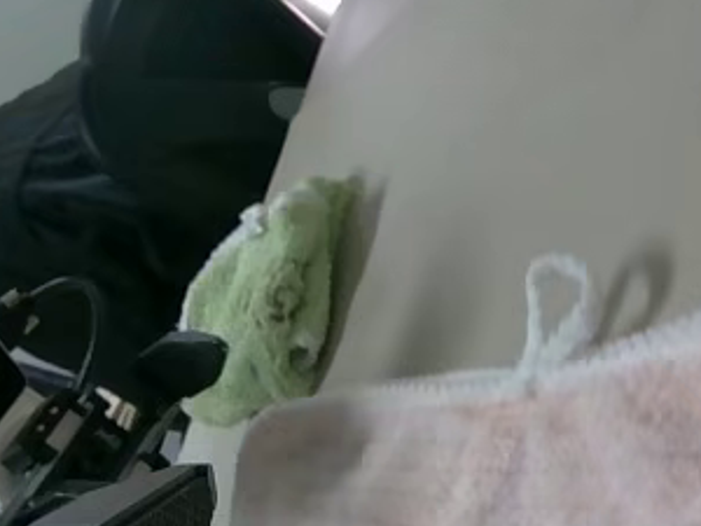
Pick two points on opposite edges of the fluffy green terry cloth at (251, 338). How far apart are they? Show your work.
True size ≈ 14.1 cm
Endpoints: (232, 424), (285, 192)
Size in the image = sqrt((285 - 232)^2 + (424 - 192)^2) = 238 px
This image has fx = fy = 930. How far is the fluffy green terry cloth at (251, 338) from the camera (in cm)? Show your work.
Depth = focal length * true size / size in the image = 930 * 14.1 / 238 = 55.1 cm
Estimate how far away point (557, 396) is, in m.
0.286
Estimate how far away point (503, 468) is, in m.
0.297
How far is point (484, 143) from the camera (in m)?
0.425
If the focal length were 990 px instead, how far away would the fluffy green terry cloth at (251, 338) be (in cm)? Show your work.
Depth = focal length * true size / size in the image = 990 * 14.1 / 238 = 58.7 cm
